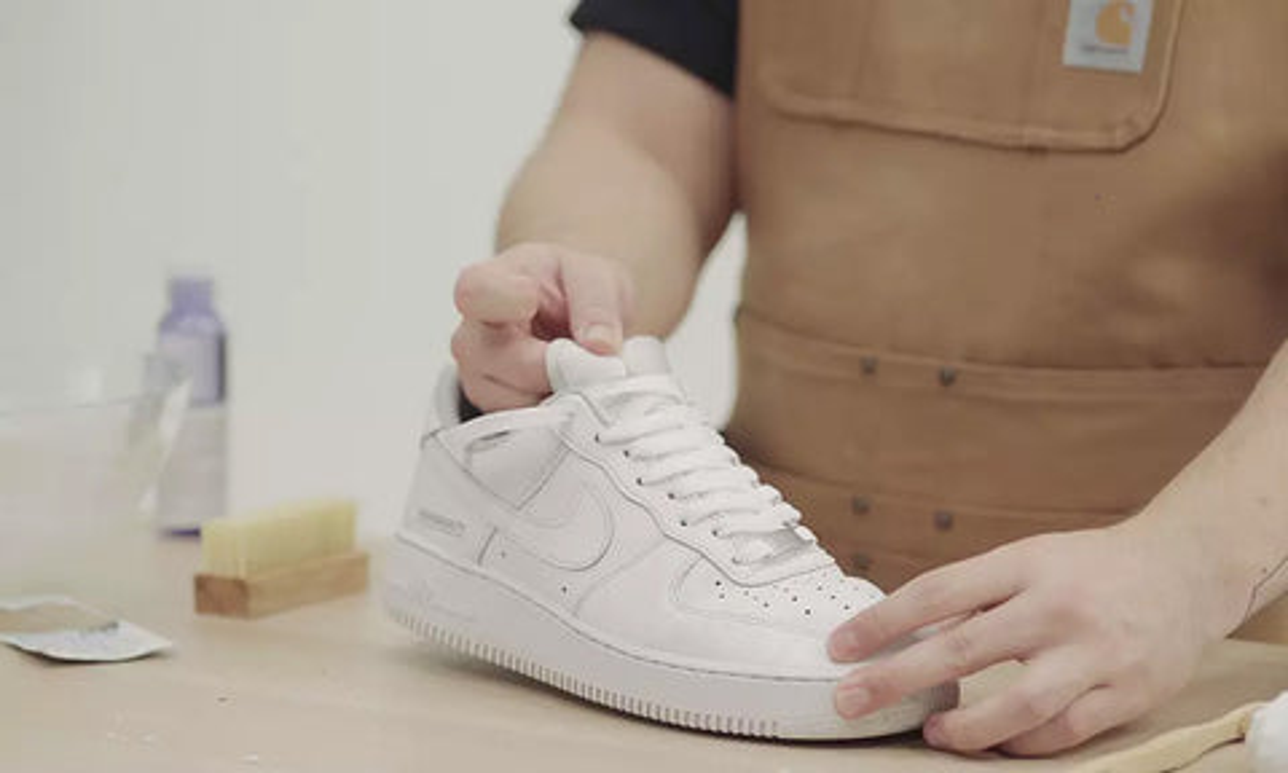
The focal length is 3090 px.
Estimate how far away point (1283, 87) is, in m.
1.831
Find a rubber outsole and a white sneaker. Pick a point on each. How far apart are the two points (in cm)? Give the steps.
Rubber outsole: at (615, 666), depth ≈ 152.6 cm
White sneaker: at (631, 559), depth ≈ 154.3 cm
Gap across the image ≈ 5.3 cm
Depth gap = 154.3 − 152.6 = 1.7 cm
Distance = √(gap across the image² + depth gap²) = √(5.3² + 1.7²) = 5.6 cm
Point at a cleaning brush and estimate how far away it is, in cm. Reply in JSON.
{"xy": [280, 559], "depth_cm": 179.0}
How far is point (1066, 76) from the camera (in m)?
1.868
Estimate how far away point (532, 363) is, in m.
1.616
